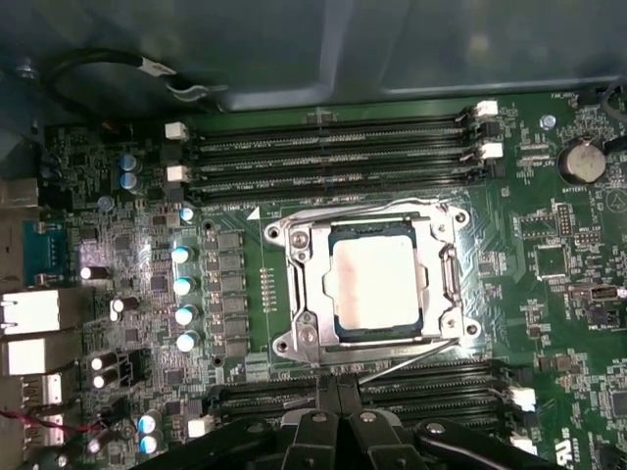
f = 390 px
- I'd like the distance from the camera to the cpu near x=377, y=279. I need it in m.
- Close to 0.187 metres.
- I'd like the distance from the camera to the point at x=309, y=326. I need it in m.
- Close to 0.187 metres.
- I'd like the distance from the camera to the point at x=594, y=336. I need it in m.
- Close to 0.196 metres.
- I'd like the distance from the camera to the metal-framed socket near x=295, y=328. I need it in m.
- Close to 0.188 metres.
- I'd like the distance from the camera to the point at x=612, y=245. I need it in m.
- Close to 0.200 metres.
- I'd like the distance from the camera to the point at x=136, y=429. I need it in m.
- Close to 0.187 metres.
